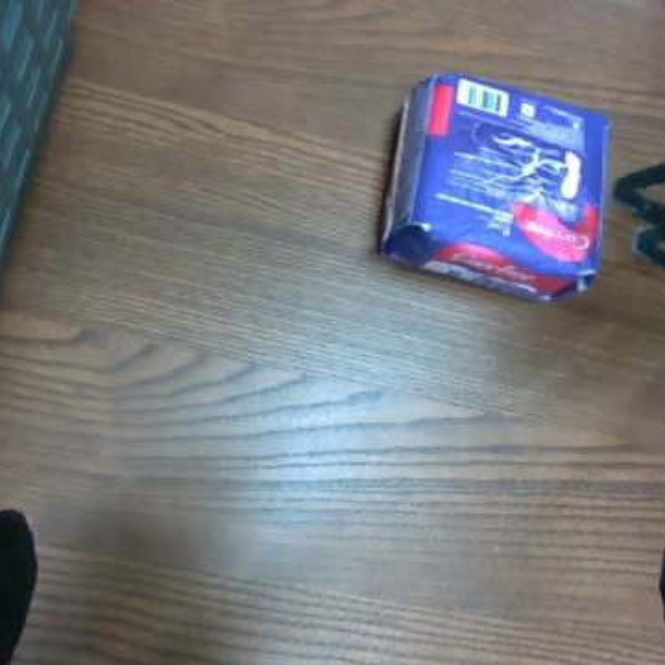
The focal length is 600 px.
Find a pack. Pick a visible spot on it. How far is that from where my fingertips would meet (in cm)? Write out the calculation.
Where the fingertips would meet: pixel (333, 546), depth ≈ 9.5 cm
Pack: pixel (501, 181), depth ≈ 35.9 cm
Ahead = object depth − fingertip depth = 35.9 − 9.5 = 26.4 cm
Right of the fingertips ≈ 9.8 cm
Down from the fingertips ≈ -12.5 cm
Total distance = √(ahead² + right² + down²) = √(26.4² + 9.8² + (-12.5)²) = 30.8 cm
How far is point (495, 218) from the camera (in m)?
0.356
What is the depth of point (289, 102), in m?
0.412
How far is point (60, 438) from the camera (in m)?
0.337
